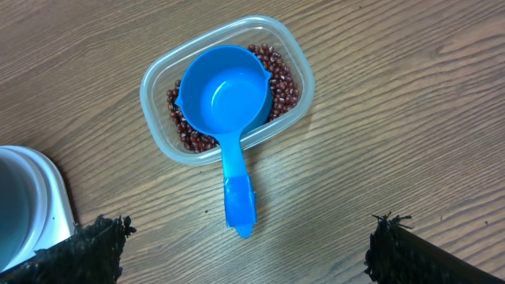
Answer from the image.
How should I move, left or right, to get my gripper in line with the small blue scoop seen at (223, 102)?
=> Left
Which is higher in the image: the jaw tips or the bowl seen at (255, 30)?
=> The bowl seen at (255, 30)
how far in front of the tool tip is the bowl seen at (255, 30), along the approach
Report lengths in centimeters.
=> Approximately 21cm
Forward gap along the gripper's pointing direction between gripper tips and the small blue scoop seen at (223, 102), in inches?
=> Approximately 8in
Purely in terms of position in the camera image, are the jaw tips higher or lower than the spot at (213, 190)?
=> Lower
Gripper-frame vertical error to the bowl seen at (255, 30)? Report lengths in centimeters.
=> Up: 7cm
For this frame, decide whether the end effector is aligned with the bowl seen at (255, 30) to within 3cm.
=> No
